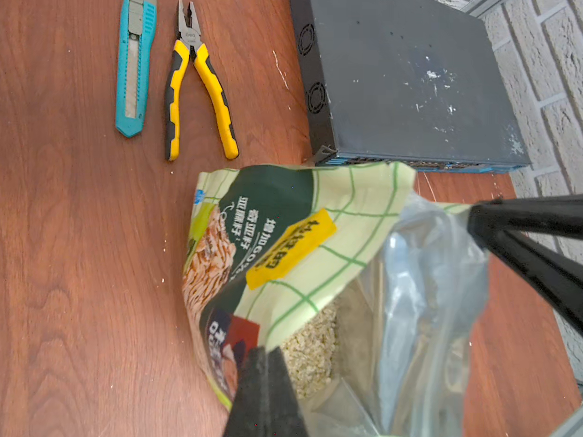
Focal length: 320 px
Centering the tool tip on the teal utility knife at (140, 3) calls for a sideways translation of 0.132m left.
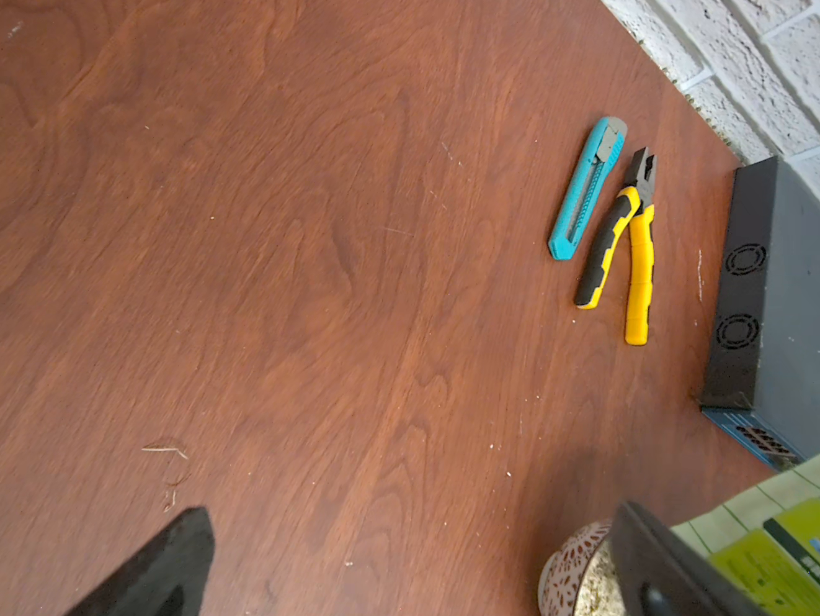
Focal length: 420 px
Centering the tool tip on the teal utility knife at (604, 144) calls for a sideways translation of 0.167m right.
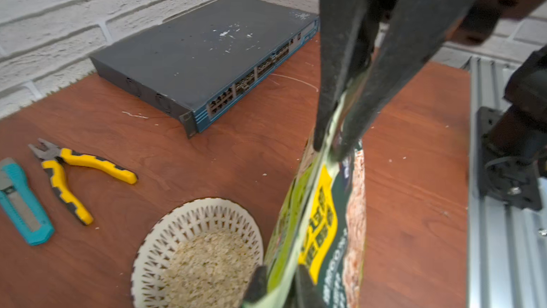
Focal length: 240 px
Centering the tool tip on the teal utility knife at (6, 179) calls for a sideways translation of 0.367m left.
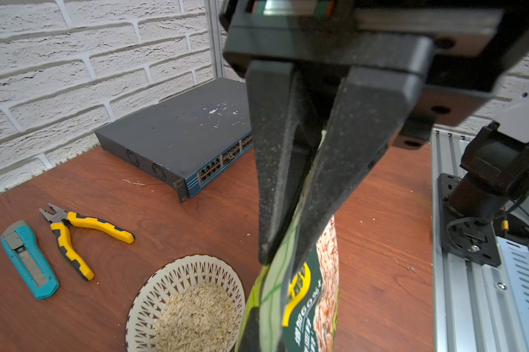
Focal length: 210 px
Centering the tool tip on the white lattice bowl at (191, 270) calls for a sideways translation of 0.089m left.
